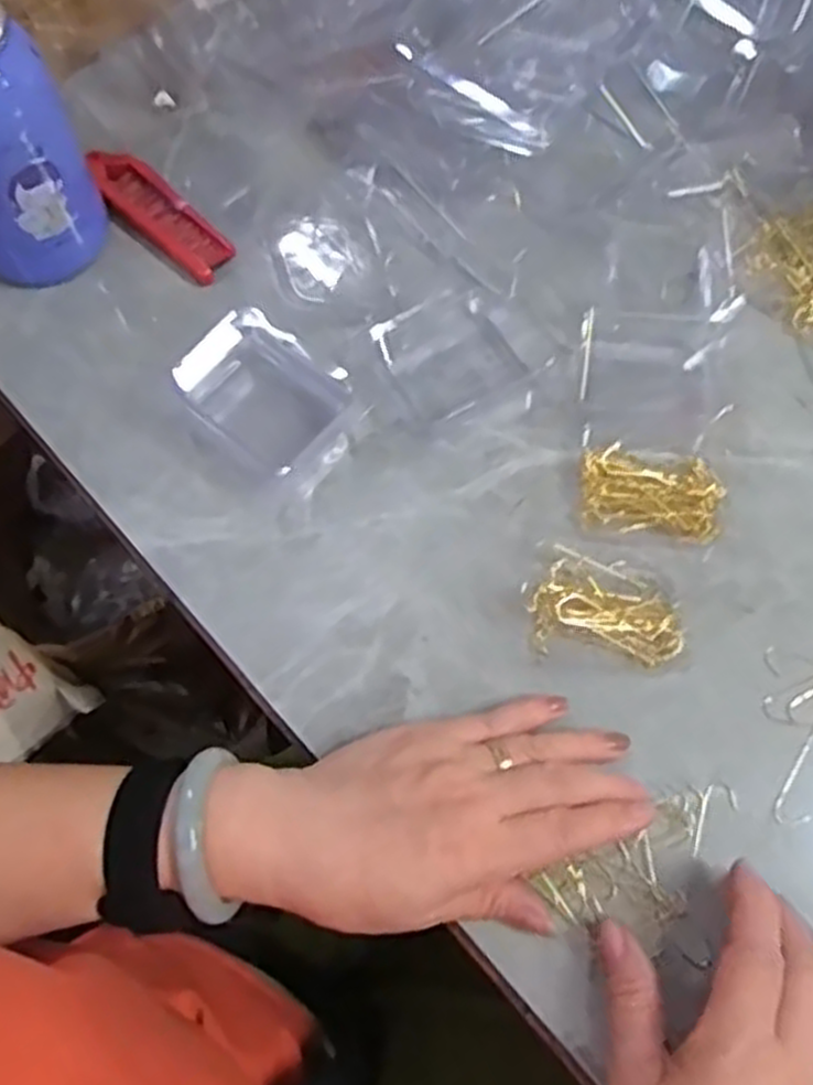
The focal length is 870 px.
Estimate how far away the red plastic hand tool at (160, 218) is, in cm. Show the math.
Opposite edges: (88, 152), (222, 265)
True span across the view ≈ 9.9 cm
Span in pixels = √((222 - 88)² + (265 - 152)²) = 175 px
Distance from the camera = focal length × true span / span in pixels = 870 × 9.9 / 175 = 49.2 cm
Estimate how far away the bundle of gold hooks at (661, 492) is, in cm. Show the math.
Opposite edges: (579, 471), (724, 499)
True span across the view ≈ 7.3 cm
Span in pixels = √((724 - 579)² + (499 - 471)²) = 148 px
Distance from the camera = focal length × true span / span in pixels = 870 × 7.3 / 148 = 42.9 cm
